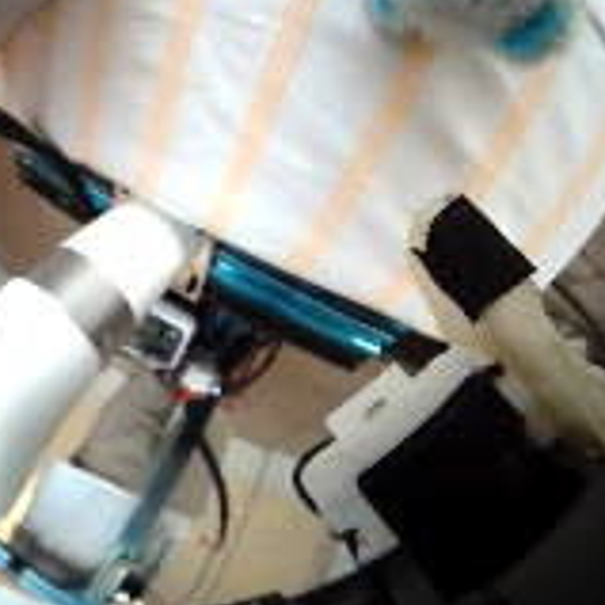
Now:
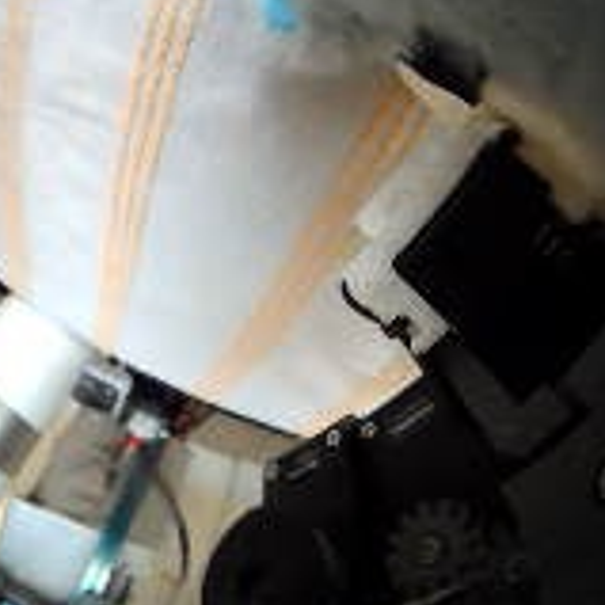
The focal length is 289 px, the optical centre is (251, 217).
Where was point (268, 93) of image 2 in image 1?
[363, 12]
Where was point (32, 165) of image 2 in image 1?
[195, 64]
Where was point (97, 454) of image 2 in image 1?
[143, 419]
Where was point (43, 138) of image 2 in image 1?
[211, 44]
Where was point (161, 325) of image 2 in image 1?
[277, 184]
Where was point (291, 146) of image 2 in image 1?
[375, 39]
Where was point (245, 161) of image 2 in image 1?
[351, 48]
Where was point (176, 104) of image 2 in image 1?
[313, 18]
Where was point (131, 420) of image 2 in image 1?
[186, 374]
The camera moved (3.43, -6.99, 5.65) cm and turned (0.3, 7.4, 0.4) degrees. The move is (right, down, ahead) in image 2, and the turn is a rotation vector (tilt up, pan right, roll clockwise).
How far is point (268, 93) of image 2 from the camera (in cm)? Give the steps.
In image 1: (363, 12)
Lens distortion: too large to triangulate
Depth: about 6.9 cm
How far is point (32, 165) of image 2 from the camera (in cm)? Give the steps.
In image 1: (195, 64)
Lens distortion: too large to triangulate
Depth: about 9.9 cm
